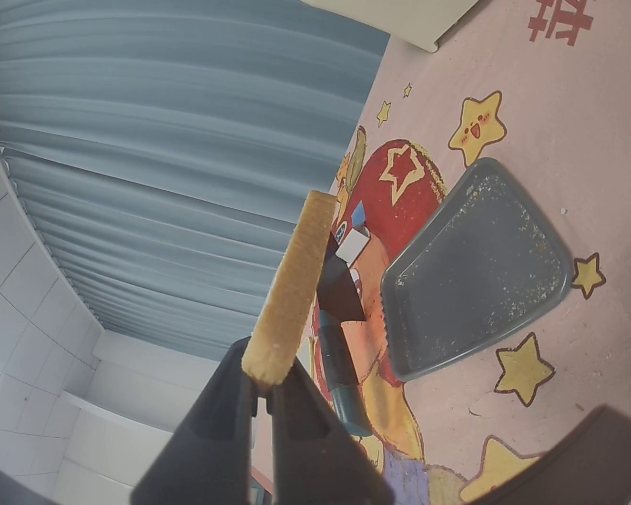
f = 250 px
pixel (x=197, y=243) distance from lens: 139.5 centimetres.
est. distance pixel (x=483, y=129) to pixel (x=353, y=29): 80.0 centimetres.
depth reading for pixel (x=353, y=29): 63.6 centimetres.
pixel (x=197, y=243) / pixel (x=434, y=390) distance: 147.4 centimetres.
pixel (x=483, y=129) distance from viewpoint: 16.1 centimetres.
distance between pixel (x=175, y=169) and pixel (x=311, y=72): 76.4 centimetres.
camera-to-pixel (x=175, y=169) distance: 101.0 centimetres.
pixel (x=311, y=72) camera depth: 73.9 centimetres.
